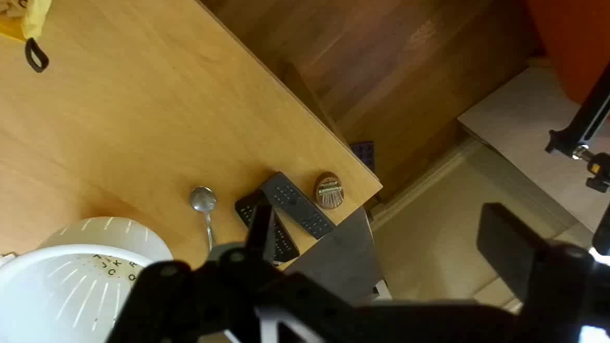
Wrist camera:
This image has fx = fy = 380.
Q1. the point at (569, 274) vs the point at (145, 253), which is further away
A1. the point at (145, 253)

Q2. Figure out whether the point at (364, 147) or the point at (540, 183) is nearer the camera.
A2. the point at (540, 183)

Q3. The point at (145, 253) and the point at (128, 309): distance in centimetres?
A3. 48.0 cm

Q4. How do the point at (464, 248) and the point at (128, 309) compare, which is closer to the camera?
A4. the point at (128, 309)

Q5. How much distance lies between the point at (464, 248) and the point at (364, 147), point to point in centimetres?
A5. 63.1 cm

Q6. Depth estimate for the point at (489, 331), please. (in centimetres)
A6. 8.7 cm

